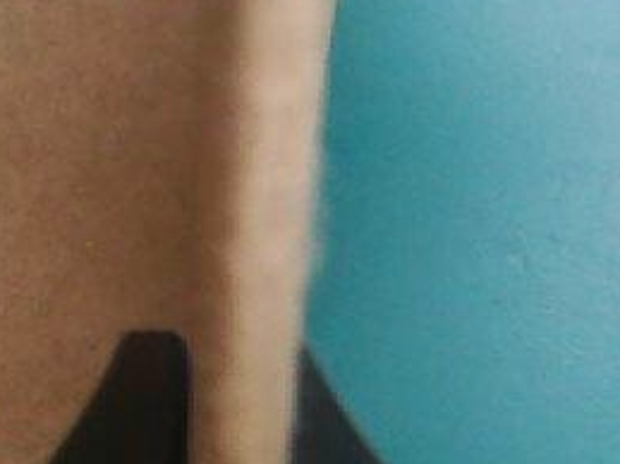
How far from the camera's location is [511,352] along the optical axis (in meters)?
0.231

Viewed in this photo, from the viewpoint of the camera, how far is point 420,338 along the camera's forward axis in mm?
231

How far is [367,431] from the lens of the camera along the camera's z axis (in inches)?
9.28

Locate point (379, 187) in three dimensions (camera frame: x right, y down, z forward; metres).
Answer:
(0.013, -0.008, 0.223)

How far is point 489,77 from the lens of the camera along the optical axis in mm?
218

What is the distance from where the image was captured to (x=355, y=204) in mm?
224

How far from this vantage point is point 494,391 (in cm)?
23.3

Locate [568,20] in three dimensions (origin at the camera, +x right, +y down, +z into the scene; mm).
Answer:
(46, -38, 215)

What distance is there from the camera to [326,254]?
8.94 inches

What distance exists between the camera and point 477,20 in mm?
215

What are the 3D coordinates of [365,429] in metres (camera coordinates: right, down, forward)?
(0.010, 0.038, 0.235)

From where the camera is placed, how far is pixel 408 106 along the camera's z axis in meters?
0.219

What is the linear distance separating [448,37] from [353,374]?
6.7 cm
